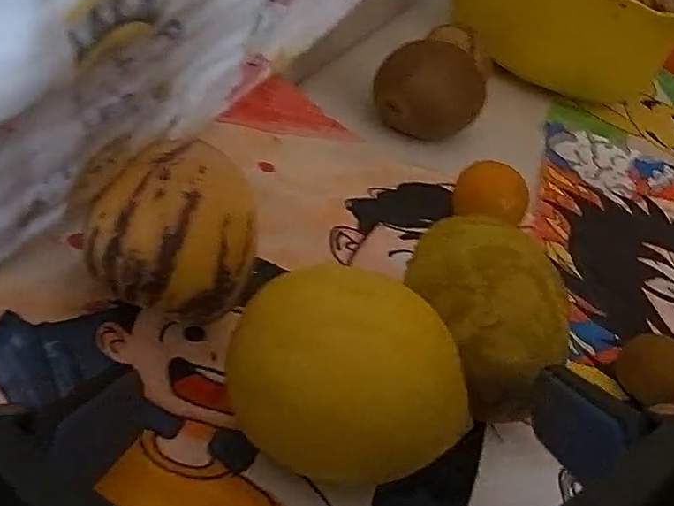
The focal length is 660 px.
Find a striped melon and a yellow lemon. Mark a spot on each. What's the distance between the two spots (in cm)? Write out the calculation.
Striped melon: at (170, 237), depth ≈ 16.4 cm
Yellow lemon: at (346, 374), depth ≈ 14.3 cm
Difference across the image ≈ 5.4 cm
Depth difference = 16.4 − 14.3 = 2.1 cm
Straight-line distance = √(difference across the image² + depth difference²) = √(5.4² + 2.1²) = 5.8 cm
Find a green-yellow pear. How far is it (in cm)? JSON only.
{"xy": [496, 312], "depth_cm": 17.3}
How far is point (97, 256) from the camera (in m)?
0.167
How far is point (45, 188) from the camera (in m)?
0.134
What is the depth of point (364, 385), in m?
0.143
